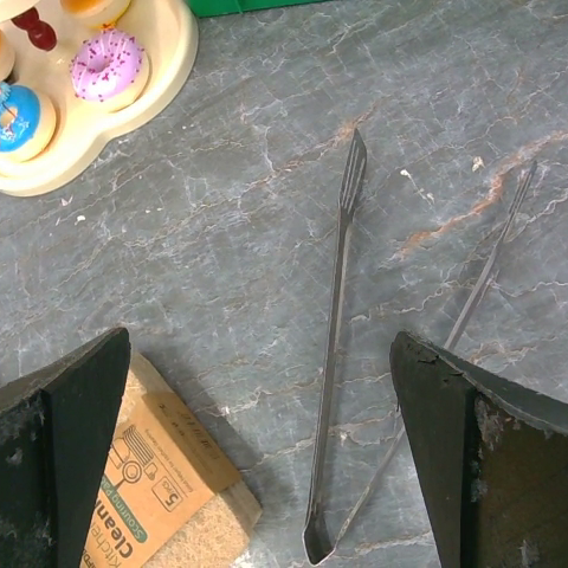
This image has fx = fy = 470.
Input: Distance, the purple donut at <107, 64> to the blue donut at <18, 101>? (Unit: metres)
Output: 0.087m
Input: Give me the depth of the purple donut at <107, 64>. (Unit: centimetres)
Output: 38.5cm
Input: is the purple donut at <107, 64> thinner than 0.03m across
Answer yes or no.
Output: No
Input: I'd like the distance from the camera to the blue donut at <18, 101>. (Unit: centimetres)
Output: 39.9cm
